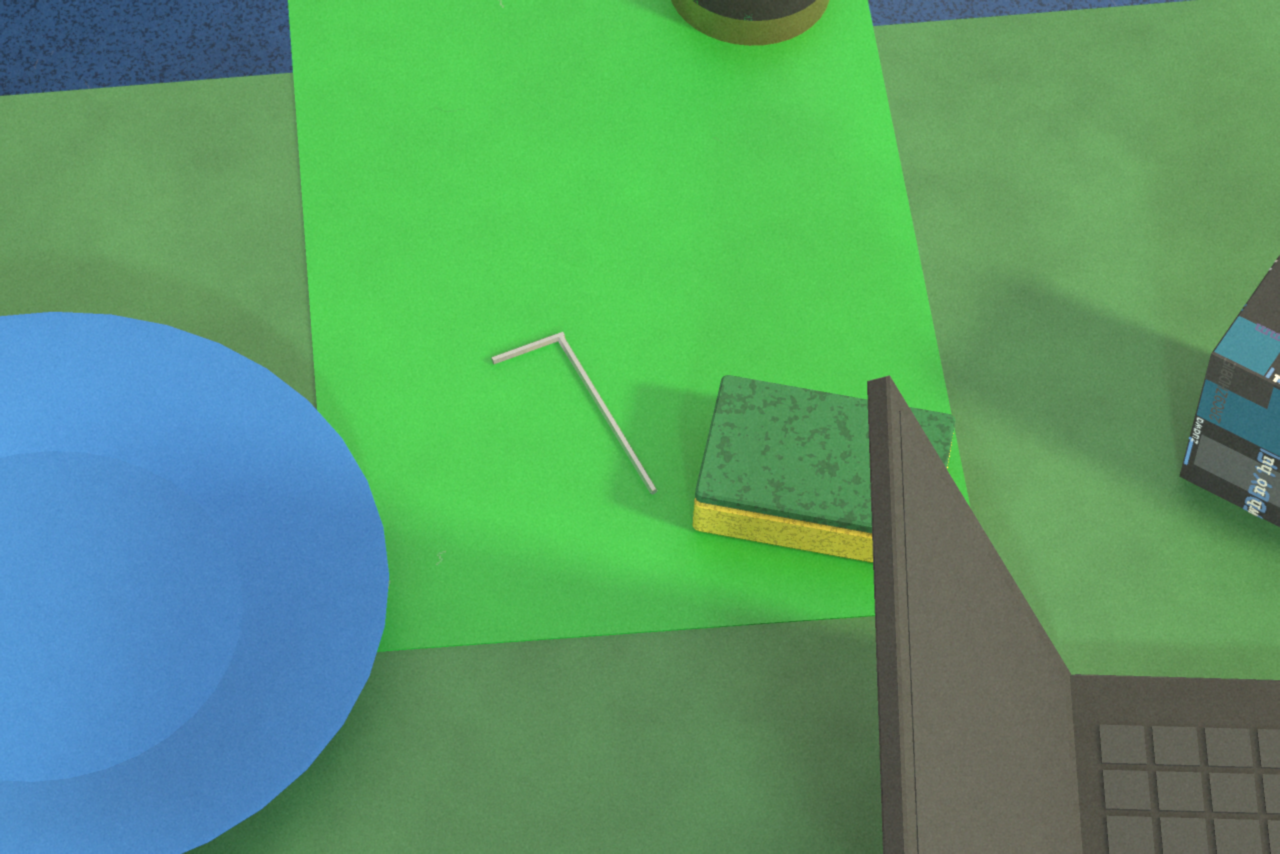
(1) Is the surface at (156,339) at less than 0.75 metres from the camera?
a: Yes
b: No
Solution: b
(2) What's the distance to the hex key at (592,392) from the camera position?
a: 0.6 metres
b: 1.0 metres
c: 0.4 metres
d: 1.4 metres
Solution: d
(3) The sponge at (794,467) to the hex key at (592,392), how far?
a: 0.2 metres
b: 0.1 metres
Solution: b
